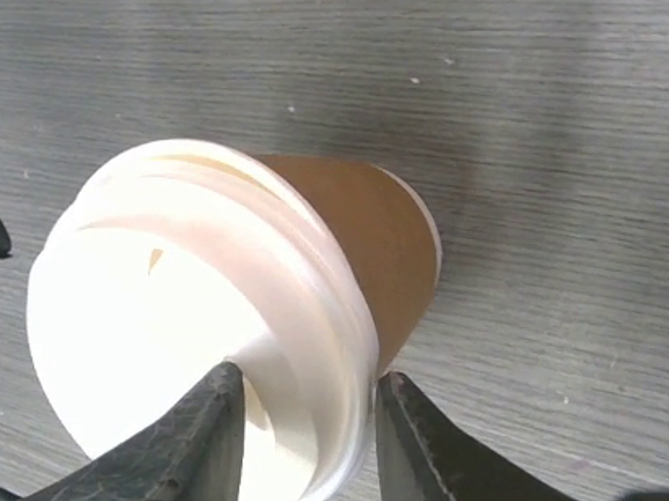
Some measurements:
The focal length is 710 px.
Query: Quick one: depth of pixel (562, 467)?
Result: 22.6 centimeters
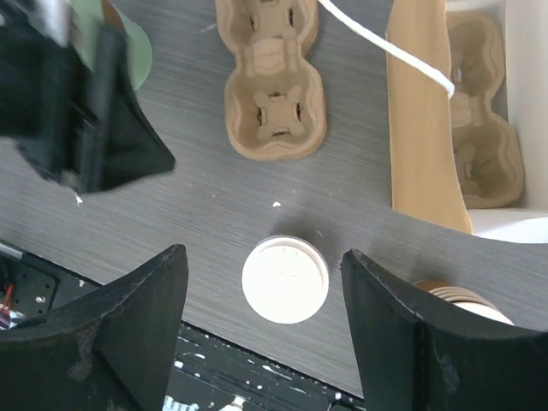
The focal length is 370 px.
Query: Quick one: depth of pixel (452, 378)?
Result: 5.9 centimeters
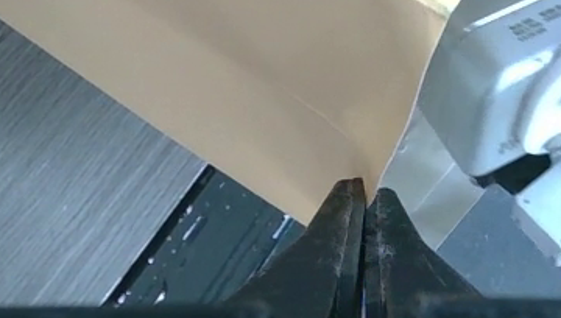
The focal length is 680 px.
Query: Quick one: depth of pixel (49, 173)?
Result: 34.1 centimeters
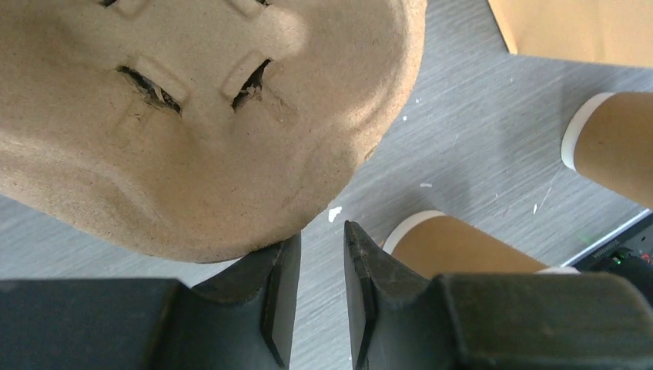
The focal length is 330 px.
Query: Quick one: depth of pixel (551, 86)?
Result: 22.2 centimeters
